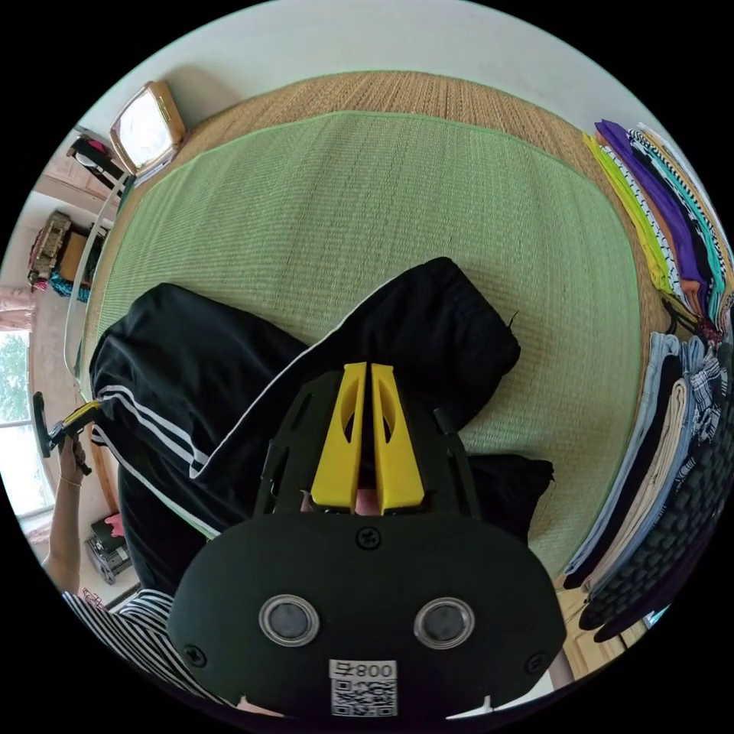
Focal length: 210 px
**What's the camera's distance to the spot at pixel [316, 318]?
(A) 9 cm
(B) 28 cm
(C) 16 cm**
C

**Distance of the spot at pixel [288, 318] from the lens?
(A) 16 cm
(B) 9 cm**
A

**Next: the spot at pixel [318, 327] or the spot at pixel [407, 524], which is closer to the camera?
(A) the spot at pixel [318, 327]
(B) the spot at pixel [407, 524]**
B

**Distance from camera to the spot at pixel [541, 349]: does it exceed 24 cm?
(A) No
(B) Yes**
A

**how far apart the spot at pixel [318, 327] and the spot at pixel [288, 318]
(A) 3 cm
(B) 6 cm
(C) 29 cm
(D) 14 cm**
A

